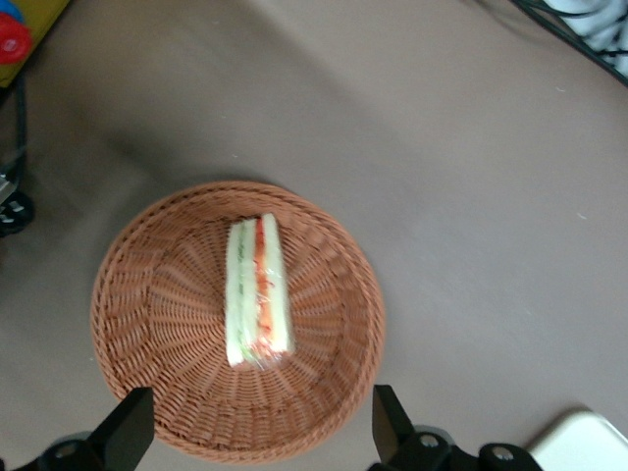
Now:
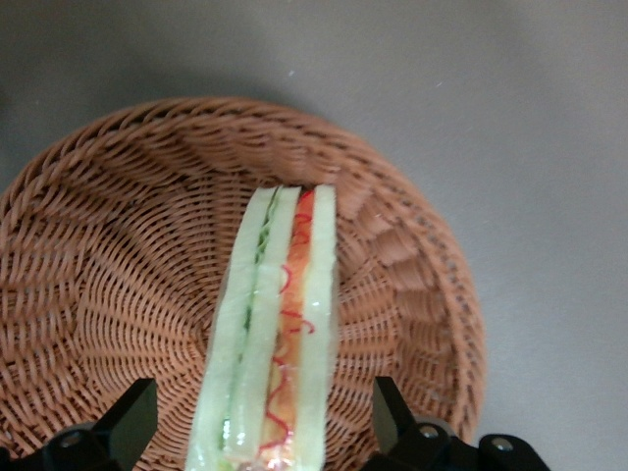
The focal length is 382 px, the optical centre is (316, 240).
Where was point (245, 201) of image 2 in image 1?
[228, 234]
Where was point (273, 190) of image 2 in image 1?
[241, 223]
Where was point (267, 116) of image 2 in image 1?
[226, 188]
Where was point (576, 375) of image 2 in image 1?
[453, 283]
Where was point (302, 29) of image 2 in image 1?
[235, 131]
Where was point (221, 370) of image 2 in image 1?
[233, 313]
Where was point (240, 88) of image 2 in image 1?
[210, 172]
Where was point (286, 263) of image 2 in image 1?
[254, 258]
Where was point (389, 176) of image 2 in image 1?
[296, 200]
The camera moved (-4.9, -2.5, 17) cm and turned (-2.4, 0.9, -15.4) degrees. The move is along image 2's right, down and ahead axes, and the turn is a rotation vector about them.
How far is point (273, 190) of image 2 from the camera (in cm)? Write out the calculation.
In image 1: (241, 223)
Lens distortion: small
Corrected for the turn = (241, 223) rotated by (2.4, -0.9, 15.4) degrees = (244, 187)
Shift in x = 244 - 273 = -29 px
Pixels from centre = 244 - 316 = -72 px
Depth = (focal length * move right - pixels from centre * move ahead) / shift = (382 * (-4.9) - (-72) * 17) / (-29) = (-1871.8 - (-1224)) / (-29) = -647.8 / (-29) = 22.3 cm
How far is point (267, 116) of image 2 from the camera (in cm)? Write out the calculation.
In image 1: (226, 188)
Lens distortion: small
Corrected for the turn = (226, 188) rotated by (2.4, -0.9, 15.4) degrees = (238, 148)
Shift in y = 148 - 116 = 32 px
Pixels from centre = 148 - 240 = -92 px
Depth = (focal length * move down - pixels from centre * move ahead) / shift = (382 * (-2.5) - (-92) * 17) / 32 = (-955 - (-1564)) / 32 = 609 / 32 = 19.0 cm
